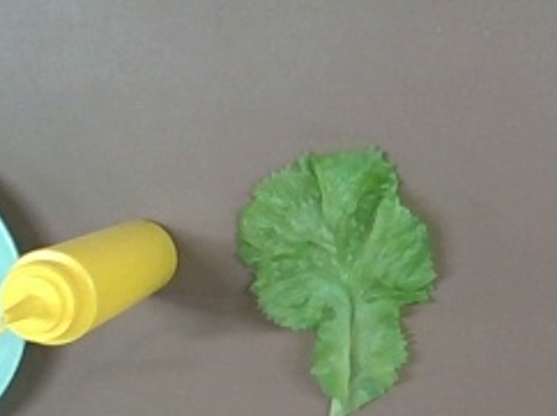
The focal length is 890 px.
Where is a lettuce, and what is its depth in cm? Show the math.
Pixel: (339, 267)
Edge pixels: (288, 166), (400, 372)
Span in pixels = √((400 - 288)² + (372 - 166)²) = 234 px
Physical span ≈ 14.5 cm
Depth = focal length · physical span / span in pixels = 890 · 14.5 / 234 = 55.1 cm
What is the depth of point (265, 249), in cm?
55.1
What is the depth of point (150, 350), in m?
0.580
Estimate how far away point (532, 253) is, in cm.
54.9
